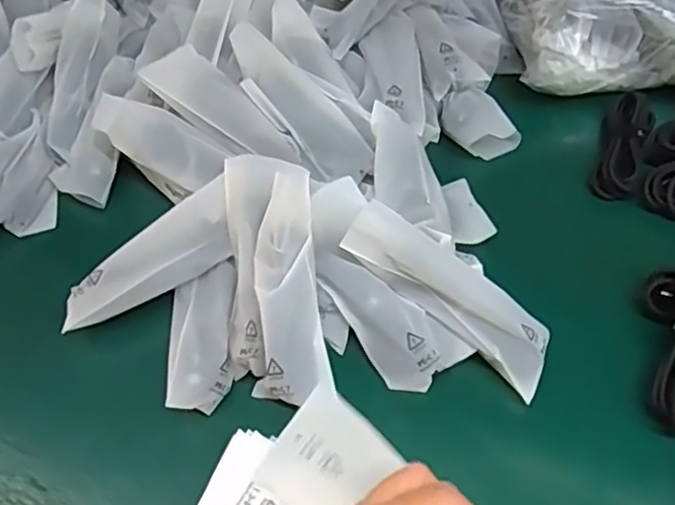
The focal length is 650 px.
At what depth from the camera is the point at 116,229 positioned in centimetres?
53.3

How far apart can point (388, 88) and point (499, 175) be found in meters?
0.134

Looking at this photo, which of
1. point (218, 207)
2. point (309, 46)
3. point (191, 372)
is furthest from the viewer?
point (309, 46)

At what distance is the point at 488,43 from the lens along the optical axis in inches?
21.90

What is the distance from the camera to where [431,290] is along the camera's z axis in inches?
16.30

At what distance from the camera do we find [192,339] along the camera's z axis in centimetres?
41.8

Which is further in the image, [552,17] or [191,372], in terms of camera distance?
[552,17]

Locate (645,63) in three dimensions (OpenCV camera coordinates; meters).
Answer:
(0.262, -0.160, 0.550)

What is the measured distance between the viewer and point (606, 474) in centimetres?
38.7

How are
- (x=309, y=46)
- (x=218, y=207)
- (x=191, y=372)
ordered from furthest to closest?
1. (x=309, y=46)
2. (x=218, y=207)
3. (x=191, y=372)

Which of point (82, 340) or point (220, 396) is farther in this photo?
point (82, 340)

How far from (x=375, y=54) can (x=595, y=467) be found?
1.160ft

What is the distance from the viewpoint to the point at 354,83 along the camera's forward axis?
534mm

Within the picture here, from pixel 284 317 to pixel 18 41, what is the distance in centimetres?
33.7

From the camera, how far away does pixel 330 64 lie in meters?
0.525

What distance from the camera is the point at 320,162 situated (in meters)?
0.493

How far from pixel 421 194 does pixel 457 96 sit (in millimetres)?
136

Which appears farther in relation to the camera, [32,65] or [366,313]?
[32,65]

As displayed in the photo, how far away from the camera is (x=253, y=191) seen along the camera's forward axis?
43.9 cm

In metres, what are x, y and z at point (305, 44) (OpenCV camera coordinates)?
(-0.026, -0.167, 0.520)

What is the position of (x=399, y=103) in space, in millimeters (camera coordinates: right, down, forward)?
(48, -117, 507)

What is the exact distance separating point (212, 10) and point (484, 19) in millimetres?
253

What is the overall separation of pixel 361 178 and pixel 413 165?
40 mm
